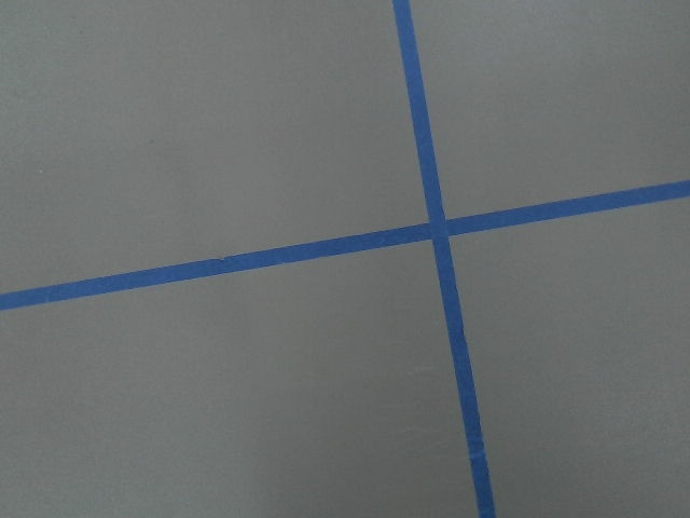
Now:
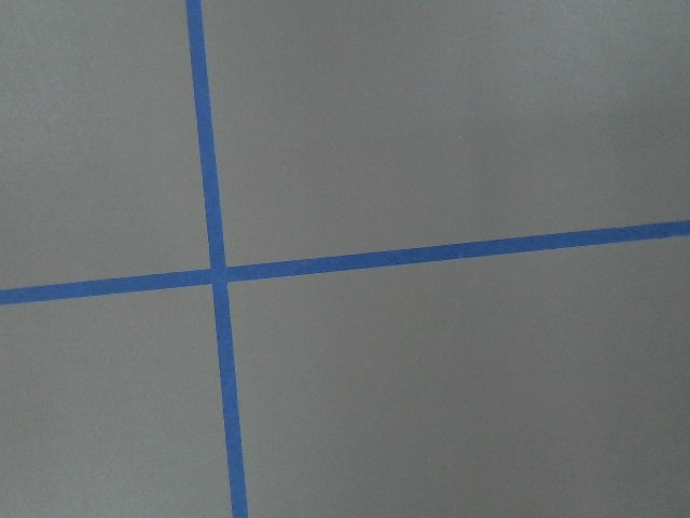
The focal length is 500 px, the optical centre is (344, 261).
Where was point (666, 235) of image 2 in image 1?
[294, 260]
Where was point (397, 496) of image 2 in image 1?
out of view
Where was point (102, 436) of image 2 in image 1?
out of view
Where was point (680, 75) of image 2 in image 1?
[303, 80]
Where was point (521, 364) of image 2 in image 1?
[139, 410]
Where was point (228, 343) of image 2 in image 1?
out of view
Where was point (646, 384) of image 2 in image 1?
[278, 425]
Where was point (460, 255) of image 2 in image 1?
[68, 296]
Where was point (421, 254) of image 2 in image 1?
[26, 297]
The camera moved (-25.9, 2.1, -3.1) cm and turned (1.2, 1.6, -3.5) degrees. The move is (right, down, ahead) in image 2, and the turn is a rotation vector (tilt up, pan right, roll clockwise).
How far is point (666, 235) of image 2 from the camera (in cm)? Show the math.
In image 1: (294, 260)
Lens distortion: small
Without the rotation = (294, 260) rotated by (-1.2, -1.6, 3.5) degrees = (280, 267)
Parallax in x = 280 - 666 = -386 px
Pixels from centre = 280 - 344 = -64 px
Depth = (focal length · move right - pixels from centre · move ahead) / parallax = (500 · (-25.9) - (-64) · (-3.1)) / (-386) = (-12950 - 198.4) / (-386) = -13148.4 / (-386) = 34.1 cm
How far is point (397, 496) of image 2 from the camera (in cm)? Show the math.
In image 1: out of view, so can't triangulate
Depth by eye ≈ 33.2 cm
